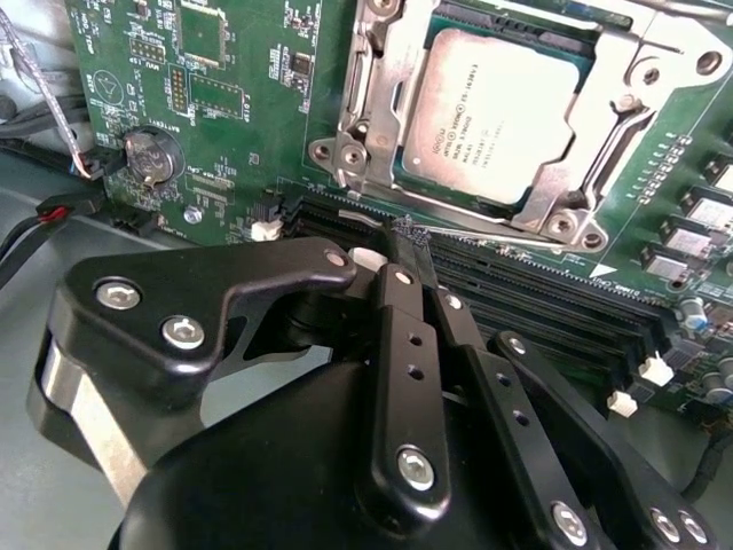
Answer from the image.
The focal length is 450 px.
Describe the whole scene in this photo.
A black mechanical hand with jointed fingers and silver screws reaches over a green circuit board. A silver processor sits in a metal frame near the top, with a row of long black memory slots below it. A round battery and some cables are on the left, and the board rests in a grey metal case.

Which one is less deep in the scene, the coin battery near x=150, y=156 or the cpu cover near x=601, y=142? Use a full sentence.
From the camera's viewpoint, the closer of the coin battery near x=150, y=156 and the cpu cover near x=601, y=142 is the cpu cover.

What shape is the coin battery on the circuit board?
Round, like a disc

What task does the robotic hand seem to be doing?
Working on a computer motherboard

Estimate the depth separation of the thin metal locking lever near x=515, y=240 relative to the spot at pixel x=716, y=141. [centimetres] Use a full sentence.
The additional distance from the camera to the thin metal locking lever near x=515, y=240, beyond the spot at pixel x=716, y=141, is 3 cm.

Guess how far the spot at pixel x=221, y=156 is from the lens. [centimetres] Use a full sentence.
The spot at pixel x=221, y=156 sits 17 cm from the camera.

